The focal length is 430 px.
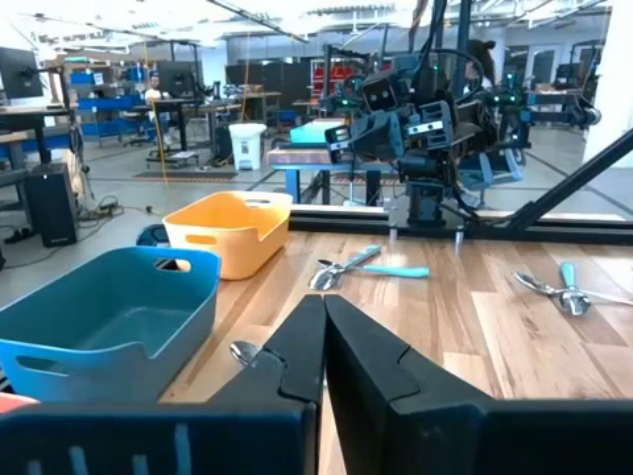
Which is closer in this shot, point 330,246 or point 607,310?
point 607,310

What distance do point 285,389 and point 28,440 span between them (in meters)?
0.03

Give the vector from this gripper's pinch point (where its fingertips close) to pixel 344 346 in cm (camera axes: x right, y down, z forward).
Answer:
(0.3, 0.0, -3.0)

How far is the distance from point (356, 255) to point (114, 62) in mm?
5072

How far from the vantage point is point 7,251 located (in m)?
3.07

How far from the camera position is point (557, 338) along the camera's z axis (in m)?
0.45

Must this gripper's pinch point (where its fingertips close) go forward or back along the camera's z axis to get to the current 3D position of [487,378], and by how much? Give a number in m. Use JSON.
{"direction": "forward", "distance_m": 0.278}

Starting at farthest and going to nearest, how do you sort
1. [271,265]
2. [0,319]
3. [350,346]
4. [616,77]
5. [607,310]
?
1. [616,77]
2. [271,265]
3. [607,310]
4. [0,319]
5. [350,346]

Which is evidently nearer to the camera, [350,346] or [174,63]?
[350,346]

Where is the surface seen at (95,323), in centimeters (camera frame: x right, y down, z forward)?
(-23.7, 9.3, 44.0)

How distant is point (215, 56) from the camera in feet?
16.02

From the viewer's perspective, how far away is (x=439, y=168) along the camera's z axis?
2.274 ft

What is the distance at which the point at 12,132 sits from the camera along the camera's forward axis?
3.14 meters

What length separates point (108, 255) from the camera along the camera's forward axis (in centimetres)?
46.6

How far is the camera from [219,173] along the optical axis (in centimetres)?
500.5

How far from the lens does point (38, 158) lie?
3.66 metres

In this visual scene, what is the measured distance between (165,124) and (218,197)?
4.97 metres

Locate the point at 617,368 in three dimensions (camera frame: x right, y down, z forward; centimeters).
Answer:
(27.2, 11.9, 40.2)

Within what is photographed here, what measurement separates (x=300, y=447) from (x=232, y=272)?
551mm

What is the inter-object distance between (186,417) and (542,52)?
5474 millimetres

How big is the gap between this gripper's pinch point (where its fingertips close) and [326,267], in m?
0.51

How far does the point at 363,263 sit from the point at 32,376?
0.44 meters

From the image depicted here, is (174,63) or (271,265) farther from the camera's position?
(174,63)

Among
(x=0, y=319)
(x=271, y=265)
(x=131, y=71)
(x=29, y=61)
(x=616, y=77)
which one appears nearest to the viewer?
(x=0, y=319)

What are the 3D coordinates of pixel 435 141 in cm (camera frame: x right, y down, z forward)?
(15.0, -12.1, 55.5)

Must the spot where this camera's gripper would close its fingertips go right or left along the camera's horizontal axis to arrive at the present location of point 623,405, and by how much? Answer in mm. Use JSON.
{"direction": "right", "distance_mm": 23}

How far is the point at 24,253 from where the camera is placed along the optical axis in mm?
3004
